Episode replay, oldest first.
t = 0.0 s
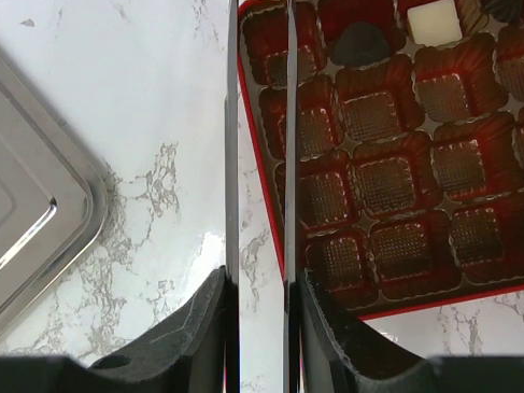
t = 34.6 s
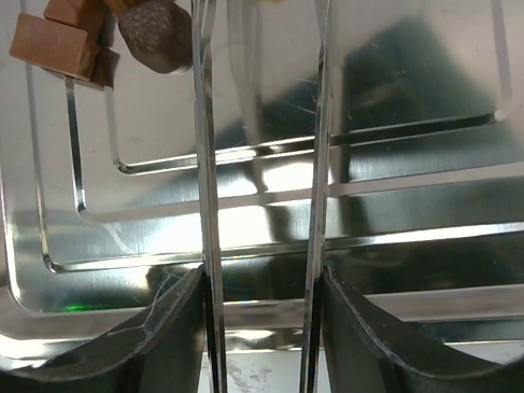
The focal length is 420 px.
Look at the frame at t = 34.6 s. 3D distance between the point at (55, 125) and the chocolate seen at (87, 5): 5.9 centimetres
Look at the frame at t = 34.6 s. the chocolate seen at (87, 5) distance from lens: 20.0 centimetres
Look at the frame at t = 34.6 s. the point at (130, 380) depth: 6.6 centimetres
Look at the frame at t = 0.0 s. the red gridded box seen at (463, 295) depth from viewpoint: 20.4 centimetres
